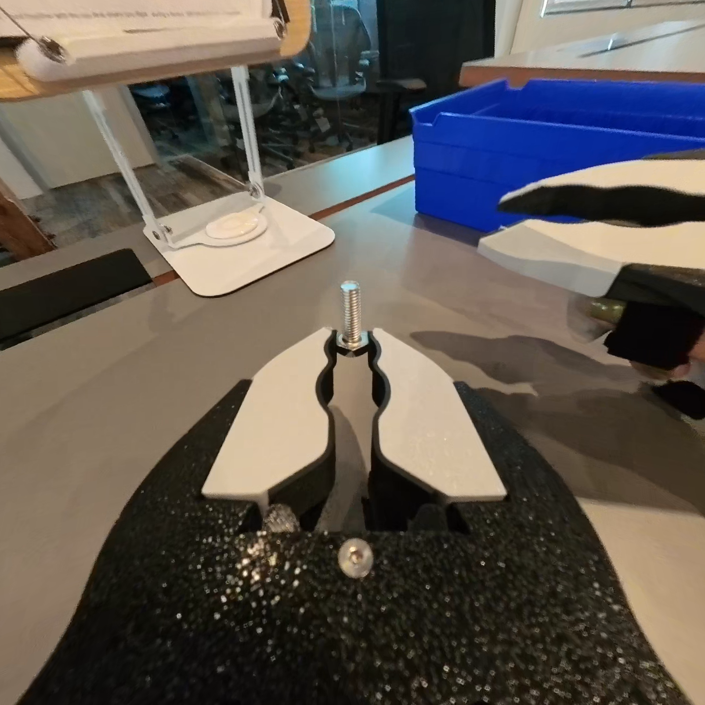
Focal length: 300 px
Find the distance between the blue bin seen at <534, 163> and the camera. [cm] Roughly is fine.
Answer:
25 centimetres
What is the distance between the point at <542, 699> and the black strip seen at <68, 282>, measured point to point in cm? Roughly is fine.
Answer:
44 centimetres
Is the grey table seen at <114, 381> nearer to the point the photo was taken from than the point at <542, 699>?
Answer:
no
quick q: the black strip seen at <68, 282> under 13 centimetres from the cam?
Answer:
no
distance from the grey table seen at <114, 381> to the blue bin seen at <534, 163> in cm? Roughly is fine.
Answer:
38 centimetres
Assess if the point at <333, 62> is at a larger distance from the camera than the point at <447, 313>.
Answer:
yes
